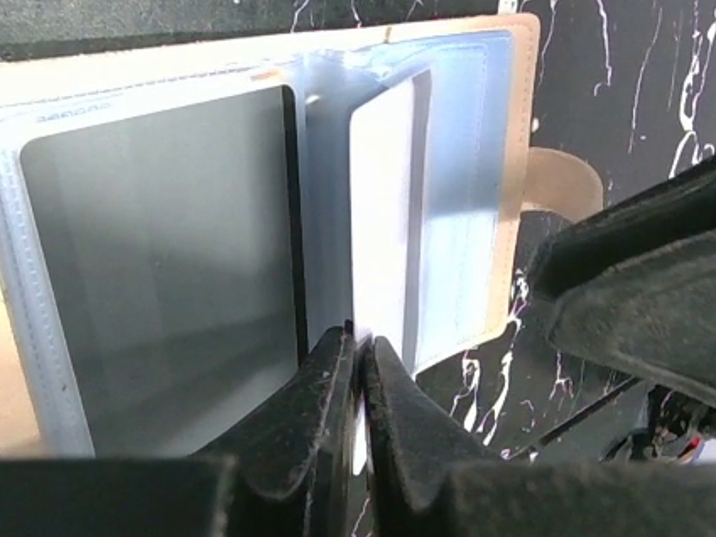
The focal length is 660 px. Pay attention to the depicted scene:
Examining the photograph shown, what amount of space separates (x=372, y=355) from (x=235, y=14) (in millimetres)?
71

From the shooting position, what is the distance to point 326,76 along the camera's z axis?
13.7 cm

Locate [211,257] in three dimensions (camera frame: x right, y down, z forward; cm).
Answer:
(-2.9, -0.2, 13.0)

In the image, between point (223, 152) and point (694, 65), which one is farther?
point (694, 65)

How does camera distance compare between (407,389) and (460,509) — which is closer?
(460,509)

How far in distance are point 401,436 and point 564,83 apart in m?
0.161

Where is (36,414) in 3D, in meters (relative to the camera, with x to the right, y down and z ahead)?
(-0.057, 0.026, 0.118)

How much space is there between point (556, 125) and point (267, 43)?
0.120 metres

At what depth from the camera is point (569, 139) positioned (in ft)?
0.742

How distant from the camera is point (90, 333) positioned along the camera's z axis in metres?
0.118

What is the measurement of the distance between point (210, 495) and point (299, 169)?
0.354 ft

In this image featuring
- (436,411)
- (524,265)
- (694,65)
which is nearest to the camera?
(436,411)

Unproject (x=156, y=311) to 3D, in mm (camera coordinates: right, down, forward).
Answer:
(-38, 8, 126)

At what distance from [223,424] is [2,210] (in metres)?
0.069

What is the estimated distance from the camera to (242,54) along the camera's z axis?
0.126 metres

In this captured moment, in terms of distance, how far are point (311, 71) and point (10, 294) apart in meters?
0.070

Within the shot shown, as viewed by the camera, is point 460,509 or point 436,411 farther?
point 436,411

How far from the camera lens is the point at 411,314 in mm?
182

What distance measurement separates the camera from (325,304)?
0.155 meters

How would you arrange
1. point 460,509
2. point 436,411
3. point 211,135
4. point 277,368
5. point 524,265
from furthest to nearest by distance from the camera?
point 524,265
point 277,368
point 211,135
point 436,411
point 460,509

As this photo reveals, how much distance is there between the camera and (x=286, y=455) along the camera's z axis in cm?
8.0

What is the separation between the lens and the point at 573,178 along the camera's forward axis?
20.0cm

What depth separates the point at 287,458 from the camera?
80mm
